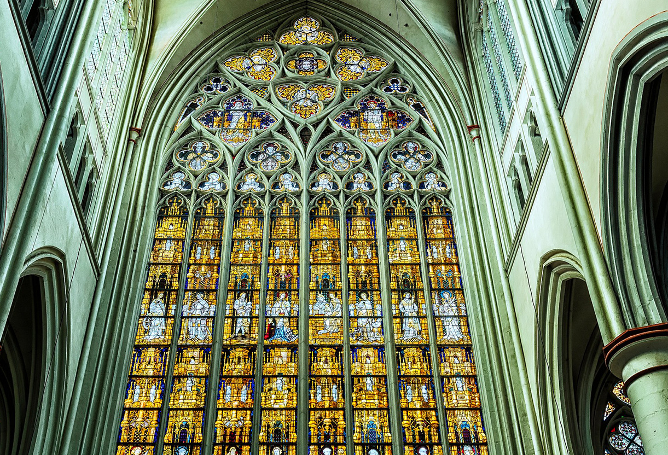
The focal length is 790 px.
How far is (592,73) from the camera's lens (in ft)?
30.9

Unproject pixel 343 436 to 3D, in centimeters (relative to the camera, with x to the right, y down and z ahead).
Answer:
(15, 316, 1198)

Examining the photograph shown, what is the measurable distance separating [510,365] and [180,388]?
5150 mm

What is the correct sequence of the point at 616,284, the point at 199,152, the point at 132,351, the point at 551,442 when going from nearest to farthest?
the point at 616,284 → the point at 551,442 → the point at 132,351 → the point at 199,152

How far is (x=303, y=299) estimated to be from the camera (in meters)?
13.5

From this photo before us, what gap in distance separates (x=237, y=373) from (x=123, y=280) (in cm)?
255

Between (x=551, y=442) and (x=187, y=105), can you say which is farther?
(x=187, y=105)

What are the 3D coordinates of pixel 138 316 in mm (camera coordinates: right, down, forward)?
(-3298, 1502, 13237)

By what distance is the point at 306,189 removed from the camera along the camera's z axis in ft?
50.4

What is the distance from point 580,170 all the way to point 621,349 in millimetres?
2673

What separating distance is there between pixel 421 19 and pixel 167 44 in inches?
215

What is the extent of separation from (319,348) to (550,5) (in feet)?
20.7

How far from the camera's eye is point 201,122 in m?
16.7

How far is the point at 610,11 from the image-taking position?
29.3 ft

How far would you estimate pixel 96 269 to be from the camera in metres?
12.6

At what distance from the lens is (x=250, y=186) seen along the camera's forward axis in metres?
15.5

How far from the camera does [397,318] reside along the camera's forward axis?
44.1 feet

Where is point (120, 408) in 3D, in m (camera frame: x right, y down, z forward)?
(-3.29, 2.78, 12.07)

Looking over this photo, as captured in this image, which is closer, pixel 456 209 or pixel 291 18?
pixel 456 209

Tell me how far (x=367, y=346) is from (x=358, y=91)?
262 inches

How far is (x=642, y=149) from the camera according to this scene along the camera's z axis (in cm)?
869

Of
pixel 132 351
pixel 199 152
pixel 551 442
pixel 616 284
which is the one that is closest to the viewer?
pixel 616 284

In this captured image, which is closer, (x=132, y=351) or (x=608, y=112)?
(x=608, y=112)
